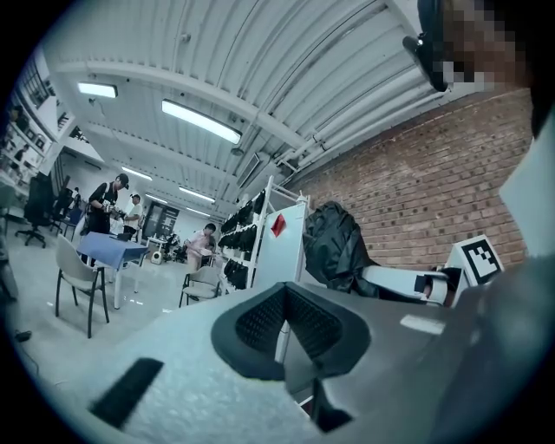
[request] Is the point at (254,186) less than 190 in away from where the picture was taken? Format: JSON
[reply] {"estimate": true}
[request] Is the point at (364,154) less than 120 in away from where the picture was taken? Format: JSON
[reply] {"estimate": true}
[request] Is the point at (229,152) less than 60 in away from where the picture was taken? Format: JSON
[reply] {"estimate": false}
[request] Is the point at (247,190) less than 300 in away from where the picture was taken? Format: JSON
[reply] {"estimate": true}
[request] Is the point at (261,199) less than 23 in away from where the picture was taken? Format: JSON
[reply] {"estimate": false}
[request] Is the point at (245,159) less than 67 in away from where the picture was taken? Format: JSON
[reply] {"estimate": false}
